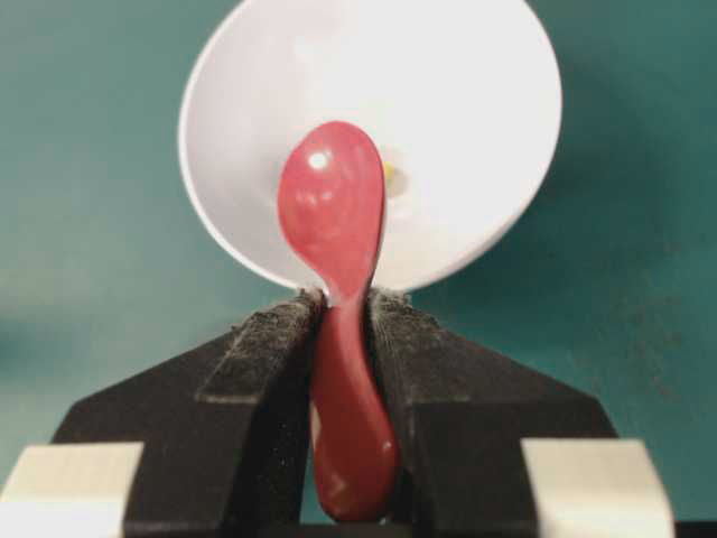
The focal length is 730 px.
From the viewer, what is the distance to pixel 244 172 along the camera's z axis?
0.32 metres

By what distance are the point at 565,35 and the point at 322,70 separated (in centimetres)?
11.9

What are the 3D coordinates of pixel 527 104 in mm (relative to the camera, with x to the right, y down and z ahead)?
(69, -69, 289)

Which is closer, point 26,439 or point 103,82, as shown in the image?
point 26,439

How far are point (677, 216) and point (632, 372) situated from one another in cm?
7.2

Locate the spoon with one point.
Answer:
(333, 214)

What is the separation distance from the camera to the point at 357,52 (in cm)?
33.6

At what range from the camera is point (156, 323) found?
14.08 inches

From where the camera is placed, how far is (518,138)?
292mm

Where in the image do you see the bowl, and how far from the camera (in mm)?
(471,101), 326 mm

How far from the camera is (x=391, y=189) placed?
332 mm

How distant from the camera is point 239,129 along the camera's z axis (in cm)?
31.9

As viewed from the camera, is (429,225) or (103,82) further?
(103,82)

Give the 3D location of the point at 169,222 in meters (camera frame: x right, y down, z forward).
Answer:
(-0.094, -0.029, 0.371)

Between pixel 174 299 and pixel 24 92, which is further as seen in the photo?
pixel 24 92

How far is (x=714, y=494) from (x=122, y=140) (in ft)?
1.07

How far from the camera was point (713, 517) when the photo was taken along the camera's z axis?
28.3 centimetres

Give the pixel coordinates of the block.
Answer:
[388, 172]

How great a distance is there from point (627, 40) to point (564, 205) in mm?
87

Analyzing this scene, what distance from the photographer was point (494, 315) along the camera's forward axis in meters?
0.32
